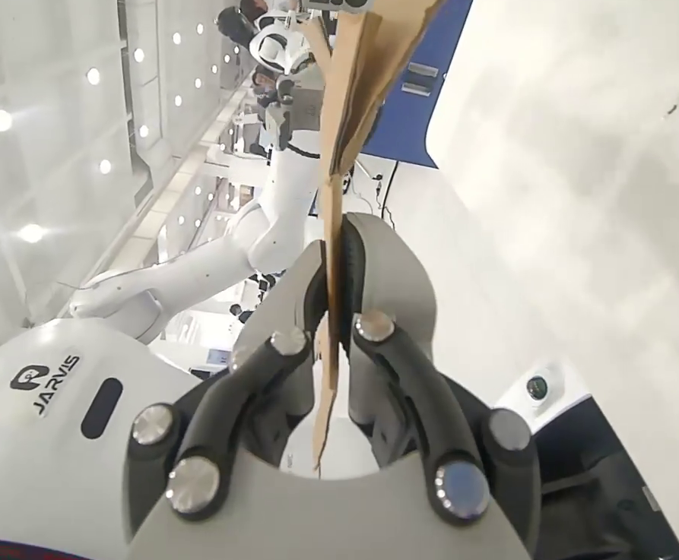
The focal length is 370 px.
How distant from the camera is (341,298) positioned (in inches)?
4.57

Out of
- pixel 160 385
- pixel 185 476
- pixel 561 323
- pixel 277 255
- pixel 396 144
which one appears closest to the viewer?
pixel 185 476

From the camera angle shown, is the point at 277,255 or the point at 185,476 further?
the point at 277,255

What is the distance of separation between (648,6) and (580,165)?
141 millimetres

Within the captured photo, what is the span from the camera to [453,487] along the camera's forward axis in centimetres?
6.0

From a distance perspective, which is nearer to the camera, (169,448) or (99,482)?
(169,448)

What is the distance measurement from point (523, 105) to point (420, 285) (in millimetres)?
438

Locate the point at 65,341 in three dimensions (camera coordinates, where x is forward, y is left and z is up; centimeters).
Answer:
(41.0, 31.6, -7.3)

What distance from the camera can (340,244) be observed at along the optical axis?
0.371 ft

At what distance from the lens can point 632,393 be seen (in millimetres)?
278

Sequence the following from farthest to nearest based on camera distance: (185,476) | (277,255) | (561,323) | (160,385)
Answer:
(277,255)
(160,385)
(561,323)
(185,476)

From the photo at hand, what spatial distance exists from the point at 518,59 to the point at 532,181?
179 mm

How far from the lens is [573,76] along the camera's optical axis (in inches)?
13.89

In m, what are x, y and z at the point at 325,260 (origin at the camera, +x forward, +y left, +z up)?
(0.115, 0.003, 0.007)

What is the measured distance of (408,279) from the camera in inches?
3.91

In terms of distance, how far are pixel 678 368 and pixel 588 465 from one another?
1.967 ft

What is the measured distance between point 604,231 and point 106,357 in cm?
53.1

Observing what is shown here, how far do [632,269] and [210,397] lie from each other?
332 millimetres

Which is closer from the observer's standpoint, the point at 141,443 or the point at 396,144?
the point at 141,443

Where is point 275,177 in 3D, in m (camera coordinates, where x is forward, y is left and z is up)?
(0.572, 0.094, 0.167)

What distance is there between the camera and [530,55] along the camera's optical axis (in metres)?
0.418

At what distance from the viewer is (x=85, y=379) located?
15.29 inches

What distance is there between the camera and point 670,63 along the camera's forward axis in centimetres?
25.8
